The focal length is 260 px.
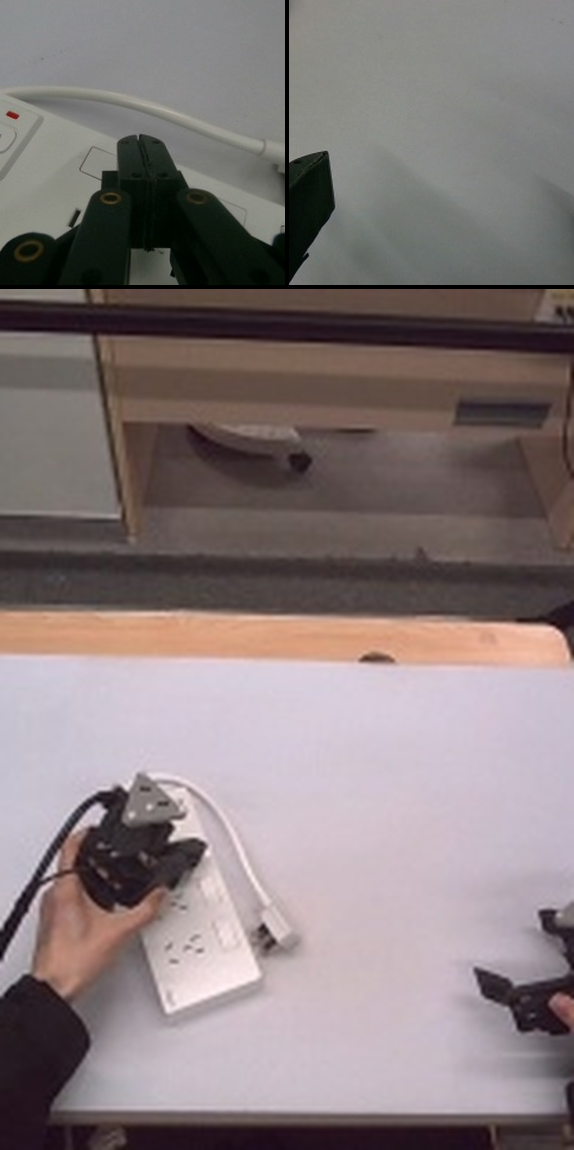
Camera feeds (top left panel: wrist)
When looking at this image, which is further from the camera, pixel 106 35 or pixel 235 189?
pixel 106 35

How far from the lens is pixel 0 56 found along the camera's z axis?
173 millimetres

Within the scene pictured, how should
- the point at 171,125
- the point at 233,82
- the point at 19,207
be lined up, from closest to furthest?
the point at 19,207, the point at 171,125, the point at 233,82

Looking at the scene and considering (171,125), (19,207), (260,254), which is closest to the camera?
(260,254)

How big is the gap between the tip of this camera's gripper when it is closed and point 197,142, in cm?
5.9

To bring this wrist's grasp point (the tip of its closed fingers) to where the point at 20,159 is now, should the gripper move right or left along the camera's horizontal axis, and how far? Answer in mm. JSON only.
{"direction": "left", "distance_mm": 51}

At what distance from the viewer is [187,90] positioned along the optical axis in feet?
0.579

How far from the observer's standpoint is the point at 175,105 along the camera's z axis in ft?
0.557

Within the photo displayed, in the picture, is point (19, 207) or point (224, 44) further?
point (224, 44)

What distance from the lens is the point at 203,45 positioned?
0.199 metres

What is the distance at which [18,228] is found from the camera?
99mm

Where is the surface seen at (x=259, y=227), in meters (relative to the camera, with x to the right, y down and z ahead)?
(0.048, 0.035, 0.113)

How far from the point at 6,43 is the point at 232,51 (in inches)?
6.58

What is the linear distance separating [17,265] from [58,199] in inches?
2.23

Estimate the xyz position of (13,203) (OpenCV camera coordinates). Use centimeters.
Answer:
(-5.5, 2.6, 10.3)

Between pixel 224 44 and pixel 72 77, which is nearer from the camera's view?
pixel 72 77

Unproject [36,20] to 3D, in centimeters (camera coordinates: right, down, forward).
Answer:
(-8.4, -9.6, 19.4)

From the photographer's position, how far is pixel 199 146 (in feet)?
0.516

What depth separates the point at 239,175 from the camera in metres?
0.152

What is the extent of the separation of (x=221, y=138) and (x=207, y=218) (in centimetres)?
7.7

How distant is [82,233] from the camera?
58mm

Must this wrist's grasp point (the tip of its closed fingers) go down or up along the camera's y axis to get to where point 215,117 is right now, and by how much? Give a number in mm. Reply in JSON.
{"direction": "up", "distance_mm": 24}

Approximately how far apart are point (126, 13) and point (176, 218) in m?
0.185

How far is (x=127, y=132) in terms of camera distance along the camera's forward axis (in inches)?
6.15

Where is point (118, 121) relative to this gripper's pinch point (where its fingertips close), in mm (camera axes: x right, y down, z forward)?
(-11, -20, 45)
